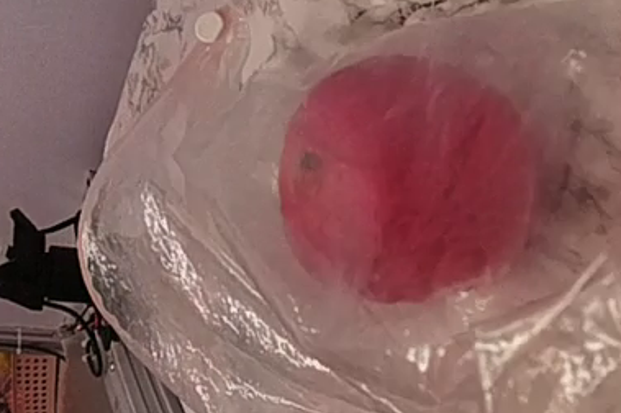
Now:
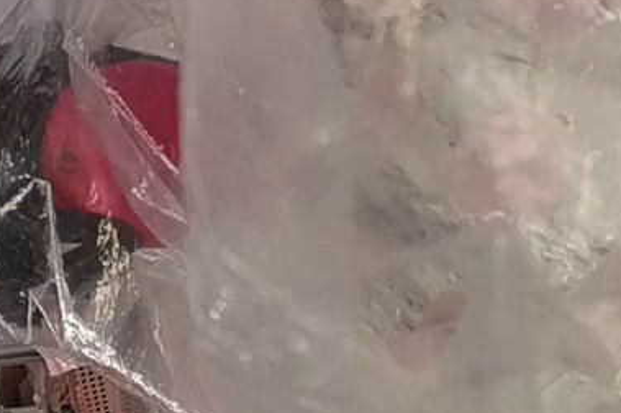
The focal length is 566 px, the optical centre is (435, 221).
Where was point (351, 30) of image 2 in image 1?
[483, 52]
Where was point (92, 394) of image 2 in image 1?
[33, 396]
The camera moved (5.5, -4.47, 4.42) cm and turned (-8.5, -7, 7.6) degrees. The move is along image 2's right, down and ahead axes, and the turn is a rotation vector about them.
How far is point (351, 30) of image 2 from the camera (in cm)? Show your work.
Match in image 1: (483, 52)
Lens distortion: too large to triangulate
Estimated depth ≈ 14.9 cm
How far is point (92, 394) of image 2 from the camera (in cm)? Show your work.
Match in image 1: (33, 396)
Lens distortion: too large to triangulate
Estimated depth ≈ 84.5 cm
